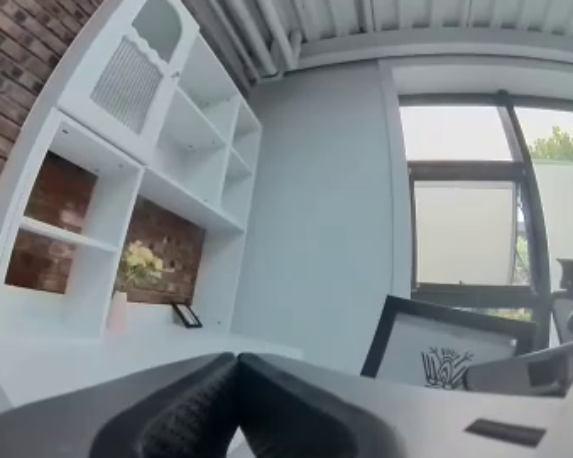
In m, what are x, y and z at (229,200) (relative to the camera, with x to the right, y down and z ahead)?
(-0.298, -0.152, 1.301)

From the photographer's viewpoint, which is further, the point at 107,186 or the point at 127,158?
the point at 107,186

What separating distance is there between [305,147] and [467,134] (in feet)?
4.186

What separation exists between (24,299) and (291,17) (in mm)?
2294

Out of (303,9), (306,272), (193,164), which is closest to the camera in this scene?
(193,164)

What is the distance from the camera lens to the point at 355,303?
129.8 centimetres

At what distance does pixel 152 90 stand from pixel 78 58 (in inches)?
9.23

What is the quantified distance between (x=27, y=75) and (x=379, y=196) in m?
1.645

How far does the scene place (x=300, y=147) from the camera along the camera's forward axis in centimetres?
165.0

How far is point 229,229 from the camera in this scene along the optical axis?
1.246m

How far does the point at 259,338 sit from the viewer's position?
134.3 cm

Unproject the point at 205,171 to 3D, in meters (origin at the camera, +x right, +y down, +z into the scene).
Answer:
(-0.348, -0.253, 1.051)

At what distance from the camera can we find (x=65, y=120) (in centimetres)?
39.4

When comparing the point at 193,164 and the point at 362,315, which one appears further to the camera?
the point at 362,315

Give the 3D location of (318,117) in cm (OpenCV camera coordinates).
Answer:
(23.7, -76.5, 169.1)

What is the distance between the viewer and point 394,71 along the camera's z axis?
169.4 centimetres

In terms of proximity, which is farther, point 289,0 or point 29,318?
point 289,0

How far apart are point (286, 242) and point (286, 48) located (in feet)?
4.150

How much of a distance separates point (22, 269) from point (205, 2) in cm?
169.9

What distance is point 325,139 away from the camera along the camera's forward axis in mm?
1626

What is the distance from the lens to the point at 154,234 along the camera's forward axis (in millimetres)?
1054

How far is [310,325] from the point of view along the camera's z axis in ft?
4.296

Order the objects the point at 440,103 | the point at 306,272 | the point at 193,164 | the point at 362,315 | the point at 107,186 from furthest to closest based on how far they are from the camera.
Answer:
the point at 440,103, the point at 306,272, the point at 362,315, the point at 193,164, the point at 107,186
